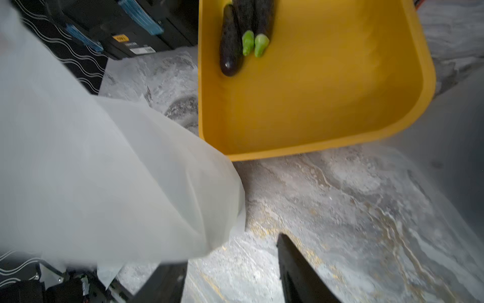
How far left or right should I steer the arm to line up with the dark eggplant at <231, 42>? (in centimetres) Round it. Reply in plain English. Answer: Probably 1 cm left.
Tell me how much farther the gripper must advance to line up with the dark eggplant at <231, 42>. (in centimetres) Round it. Reply in plain English. Answer: Estimated 28 cm.
